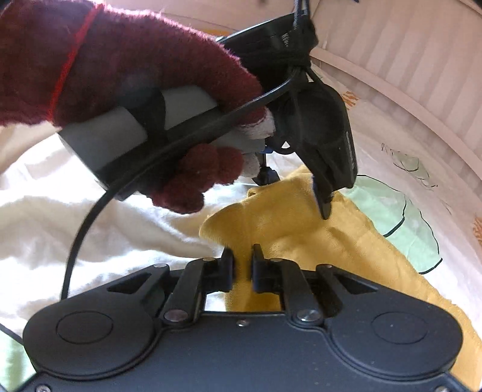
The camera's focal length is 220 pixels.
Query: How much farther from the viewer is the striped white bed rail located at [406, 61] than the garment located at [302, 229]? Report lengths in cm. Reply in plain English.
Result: My estimate is 50.0 cm.
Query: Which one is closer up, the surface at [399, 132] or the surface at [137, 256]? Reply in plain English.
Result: The surface at [137, 256] is nearer.
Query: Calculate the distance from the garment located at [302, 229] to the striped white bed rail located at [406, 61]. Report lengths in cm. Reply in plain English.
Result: Roughly 109.4 cm in a straight line.
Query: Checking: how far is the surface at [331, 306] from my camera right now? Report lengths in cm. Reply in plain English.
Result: The camera is 6.4 cm from the surface at [331, 306].
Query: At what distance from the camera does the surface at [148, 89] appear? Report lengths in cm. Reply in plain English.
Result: The surface at [148, 89] sits about 7.2 cm away.
